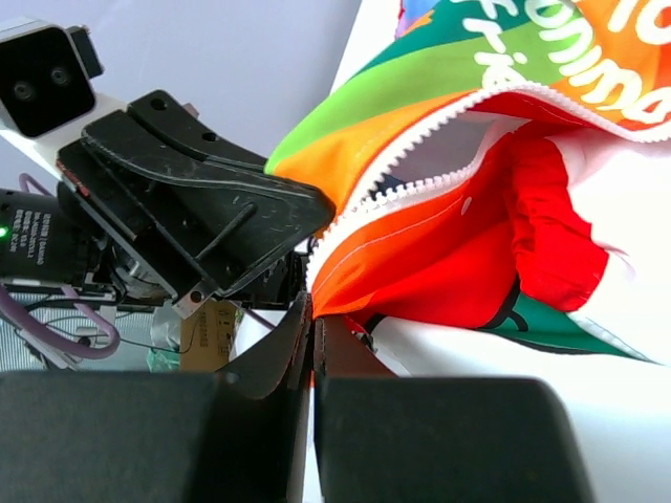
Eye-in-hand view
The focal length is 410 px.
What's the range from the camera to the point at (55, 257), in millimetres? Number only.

239

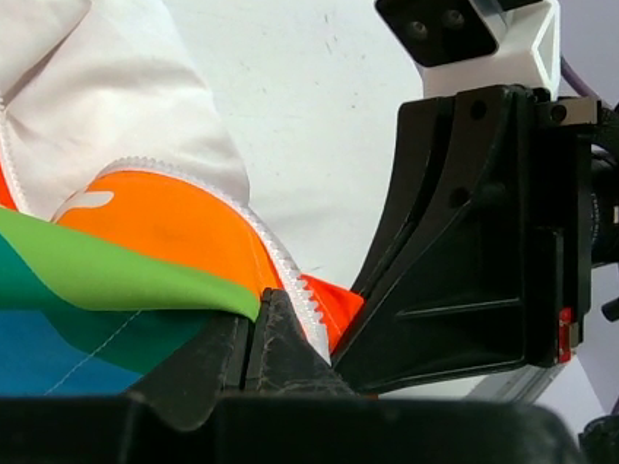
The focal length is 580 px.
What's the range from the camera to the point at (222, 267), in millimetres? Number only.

135

